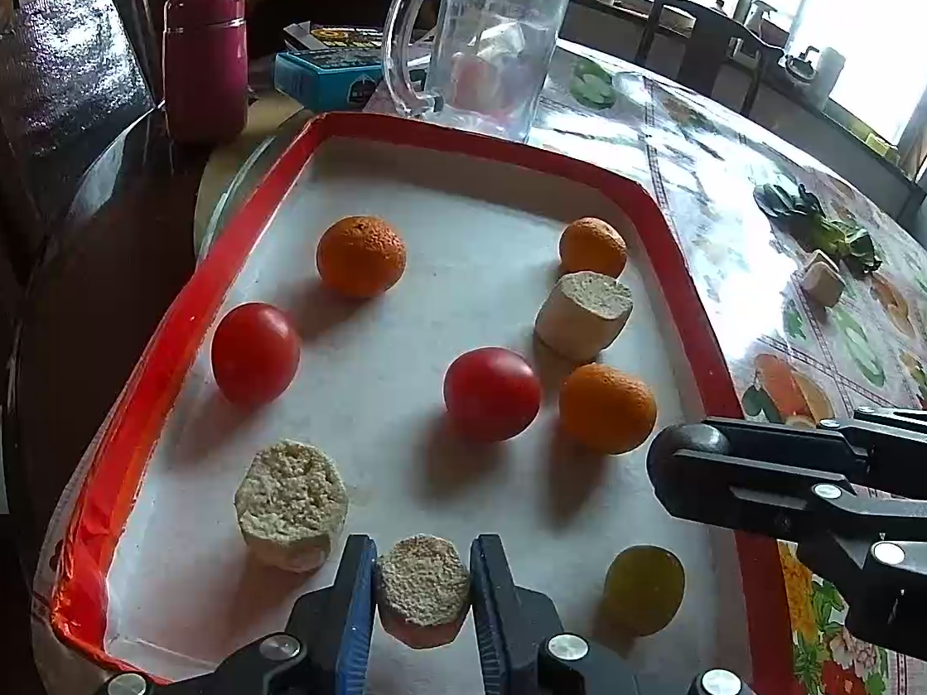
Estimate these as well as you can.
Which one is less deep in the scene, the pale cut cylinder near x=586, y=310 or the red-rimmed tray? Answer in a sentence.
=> It's the red-rimmed tray.
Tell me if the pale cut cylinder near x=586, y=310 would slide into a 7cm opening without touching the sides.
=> yes
